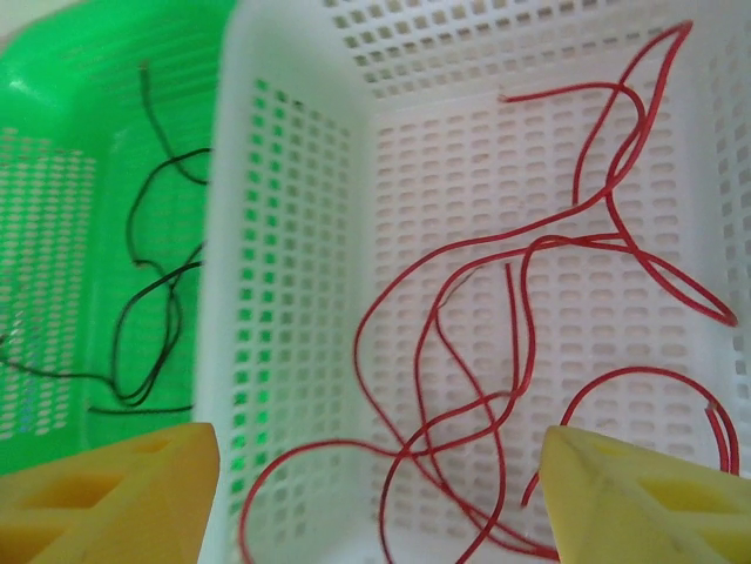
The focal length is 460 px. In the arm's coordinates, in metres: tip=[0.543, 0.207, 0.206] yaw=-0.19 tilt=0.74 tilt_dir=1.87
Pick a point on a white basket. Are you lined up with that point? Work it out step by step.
White basket: at (282, 235)
Spot straight below the gripper: (503, 394)
Error right in the image ≈ -0.107 m
Error up in the image ≈ 0.085 m
Image right, in the arm's axes = (cos(yaw), sin(yaw)) = (cos(-0.19), sin(-0.19)) = (0.982, -0.189)
Image up, in the arm's axes = (-sin(yaw), cos(yaw)) = (0.189, 0.982)
Move = error right · image right + error up · image up = -0.107 · (0.982, -0.189) + 0.085 · (0.189, 0.982) = (-0.089, 0.104) m
Target = tip + move = (0.543, 0.207) + (-0.089, 0.104) = (0.454, 0.311) m
Distance to move = √((-0.089)² + 0.104²) = 0.137 m
Lined up (within 0.02 m)? 0.137 ≥ 0.02, so no
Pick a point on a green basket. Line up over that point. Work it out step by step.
Green basket: at (59, 176)
Spot straight below the gripper: (503, 394)
Error right in the image ≈ -0.356 m
Error up in the image ≈ 0.169 m
Image right, in the arm's axes = (cos(yaw), sin(yaw)) = (cos(-0.19), sin(-0.19)) = (0.982, -0.189)
Image up, in the arm's axes = (-sin(yaw), cos(yaw)) = (0.189, 0.982)
Move = error right · image right + error up · image up = -0.356 · (0.982, -0.189) + 0.169 · (0.189, 0.982) = (-0.318, 0.233) m
Target = tip + move = (0.543, 0.207) + (-0.318, 0.233) = (0.225, 0.440) m
Distance to move = √((-0.318)² + 0.233²) = 0.394 m
Lined up to begin with (within 0.02 m)? 0.394 ≥ 0.02, so no
